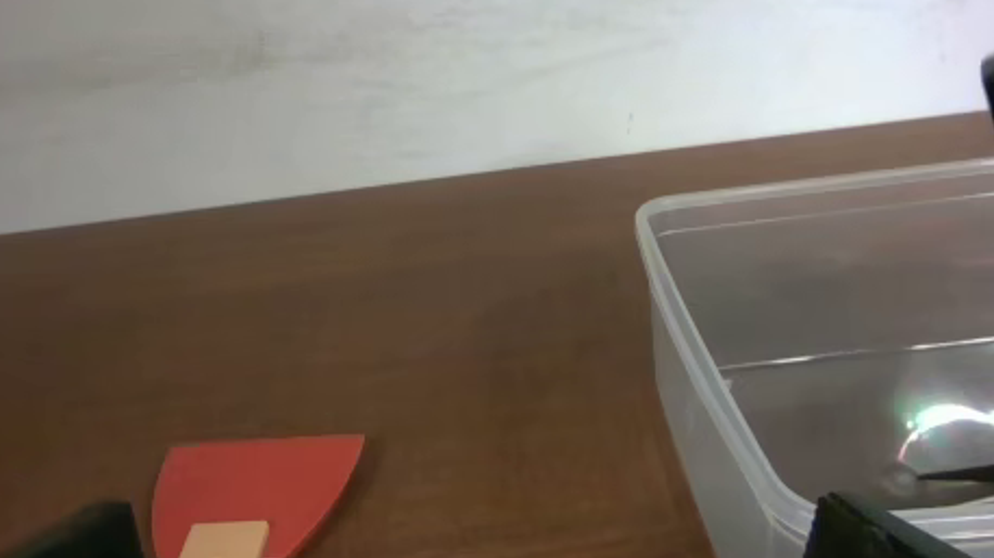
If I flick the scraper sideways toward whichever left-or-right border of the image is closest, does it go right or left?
left
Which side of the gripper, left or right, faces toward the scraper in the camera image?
left
